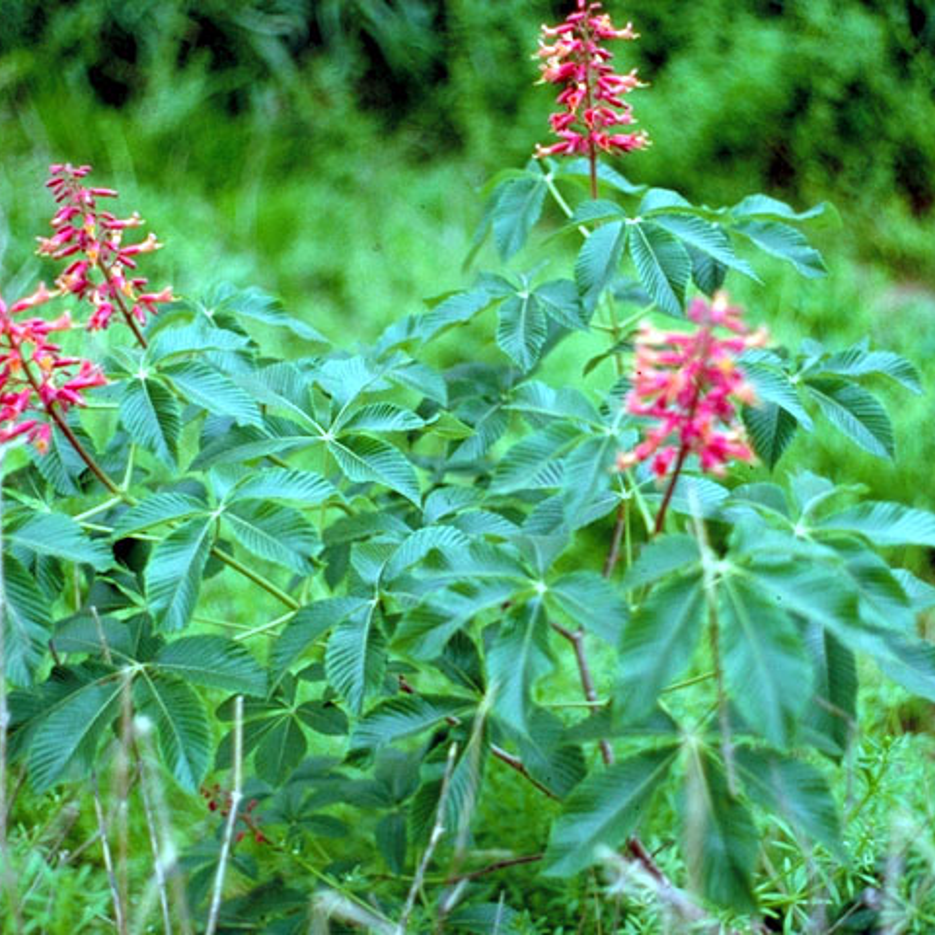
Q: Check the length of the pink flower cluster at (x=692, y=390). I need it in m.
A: 0.13m
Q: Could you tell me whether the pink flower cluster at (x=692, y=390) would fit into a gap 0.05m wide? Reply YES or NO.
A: NO
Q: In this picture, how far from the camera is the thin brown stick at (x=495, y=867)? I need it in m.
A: 1.80m
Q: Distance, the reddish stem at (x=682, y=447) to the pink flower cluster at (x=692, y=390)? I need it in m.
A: 0.04m
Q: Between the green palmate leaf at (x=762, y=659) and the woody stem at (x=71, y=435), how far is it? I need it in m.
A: 0.58m
